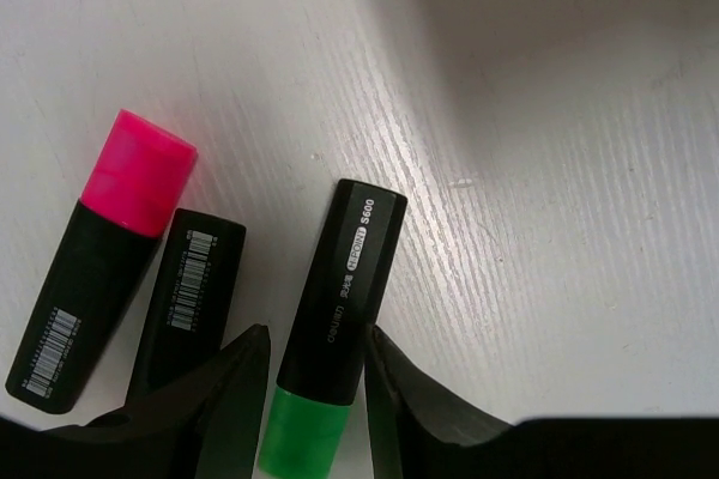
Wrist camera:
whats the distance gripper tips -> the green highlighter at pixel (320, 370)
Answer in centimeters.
1.3cm.
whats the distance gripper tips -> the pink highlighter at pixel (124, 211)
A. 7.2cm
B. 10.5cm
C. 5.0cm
A. 7.2cm
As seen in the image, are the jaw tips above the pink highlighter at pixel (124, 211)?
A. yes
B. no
B. no
